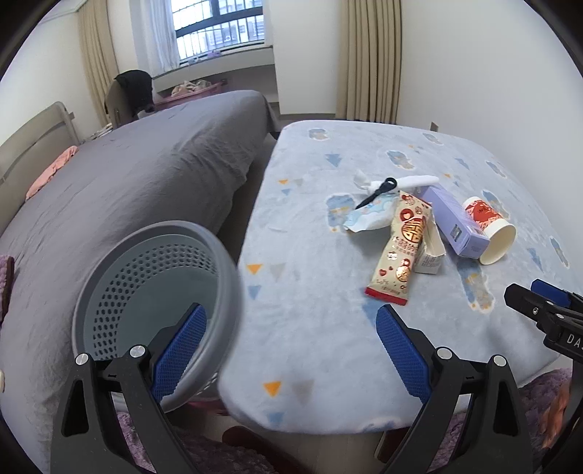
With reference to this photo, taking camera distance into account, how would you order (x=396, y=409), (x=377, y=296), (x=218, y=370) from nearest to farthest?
(x=396, y=409) < (x=218, y=370) < (x=377, y=296)

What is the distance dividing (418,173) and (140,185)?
583mm

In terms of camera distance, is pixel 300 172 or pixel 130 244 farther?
pixel 300 172

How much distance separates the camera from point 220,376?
173 millimetres

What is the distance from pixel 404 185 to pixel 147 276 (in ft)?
1.461

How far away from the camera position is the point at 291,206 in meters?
0.323

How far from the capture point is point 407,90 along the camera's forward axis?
125.7 centimetres

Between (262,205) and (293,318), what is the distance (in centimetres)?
18.2

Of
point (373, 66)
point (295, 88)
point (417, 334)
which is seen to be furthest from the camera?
point (295, 88)

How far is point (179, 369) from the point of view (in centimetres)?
7.5

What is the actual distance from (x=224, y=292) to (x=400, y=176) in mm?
355

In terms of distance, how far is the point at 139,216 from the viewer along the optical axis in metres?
0.366

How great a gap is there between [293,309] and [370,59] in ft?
6.312

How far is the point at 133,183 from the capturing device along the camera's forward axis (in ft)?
1.298

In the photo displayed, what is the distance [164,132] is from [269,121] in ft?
2.012

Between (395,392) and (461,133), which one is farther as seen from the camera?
(461,133)

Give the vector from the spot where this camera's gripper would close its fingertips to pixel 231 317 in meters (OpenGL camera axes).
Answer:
(-0.057, -0.035, -0.070)

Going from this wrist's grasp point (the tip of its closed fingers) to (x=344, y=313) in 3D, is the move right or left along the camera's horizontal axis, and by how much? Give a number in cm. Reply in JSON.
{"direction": "right", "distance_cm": 5.2}

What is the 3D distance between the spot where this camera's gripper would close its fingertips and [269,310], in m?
0.095

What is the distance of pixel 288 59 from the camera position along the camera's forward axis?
142.6cm

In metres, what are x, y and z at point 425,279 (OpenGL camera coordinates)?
(0.155, -0.041, -0.225)

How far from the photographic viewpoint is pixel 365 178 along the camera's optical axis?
0.298 m

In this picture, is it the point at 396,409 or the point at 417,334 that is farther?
the point at 396,409

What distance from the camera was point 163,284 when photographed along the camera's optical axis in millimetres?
357

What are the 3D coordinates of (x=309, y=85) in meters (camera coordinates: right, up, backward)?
(0.150, 1.390, -1.599)

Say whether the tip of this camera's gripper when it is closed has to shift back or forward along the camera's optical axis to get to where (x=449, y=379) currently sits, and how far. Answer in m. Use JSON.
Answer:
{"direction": "back", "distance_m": 0.081}

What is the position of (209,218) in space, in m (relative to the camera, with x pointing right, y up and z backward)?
(-0.236, 0.074, -0.606)
